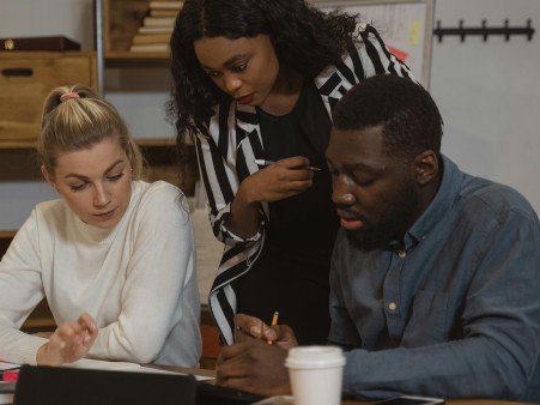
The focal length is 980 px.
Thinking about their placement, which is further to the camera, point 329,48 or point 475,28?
point 475,28

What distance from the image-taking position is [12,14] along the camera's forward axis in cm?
411

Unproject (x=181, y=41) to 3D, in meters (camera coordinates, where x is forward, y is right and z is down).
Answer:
(2.06, -0.19, -0.34)

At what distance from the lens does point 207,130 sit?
85.1 inches

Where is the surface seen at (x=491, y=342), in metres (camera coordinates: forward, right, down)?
(1.29, 0.29, 0.18)

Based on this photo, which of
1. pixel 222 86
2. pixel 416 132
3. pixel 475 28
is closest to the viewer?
pixel 416 132

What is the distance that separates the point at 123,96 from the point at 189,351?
2.23 metres

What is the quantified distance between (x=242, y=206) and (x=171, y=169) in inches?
80.1

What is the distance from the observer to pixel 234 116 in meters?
2.12

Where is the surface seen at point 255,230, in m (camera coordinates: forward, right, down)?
(2.11, -0.03, 0.06)

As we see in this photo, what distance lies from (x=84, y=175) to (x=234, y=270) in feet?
1.33

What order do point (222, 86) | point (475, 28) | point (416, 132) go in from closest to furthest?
point (416, 132)
point (222, 86)
point (475, 28)

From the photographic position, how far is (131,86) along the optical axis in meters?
4.12

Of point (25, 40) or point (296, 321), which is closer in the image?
point (296, 321)

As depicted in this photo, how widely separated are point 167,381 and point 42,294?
48.1 inches

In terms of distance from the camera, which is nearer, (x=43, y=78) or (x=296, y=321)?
(x=296, y=321)

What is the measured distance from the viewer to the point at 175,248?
79.9 inches

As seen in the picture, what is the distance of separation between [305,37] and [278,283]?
1.76 feet

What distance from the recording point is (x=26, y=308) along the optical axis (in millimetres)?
2178

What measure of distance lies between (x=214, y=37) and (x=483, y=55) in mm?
2004

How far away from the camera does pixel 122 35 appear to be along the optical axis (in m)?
3.82

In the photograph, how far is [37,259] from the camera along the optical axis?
217cm

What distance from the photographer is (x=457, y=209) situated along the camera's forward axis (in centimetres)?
148
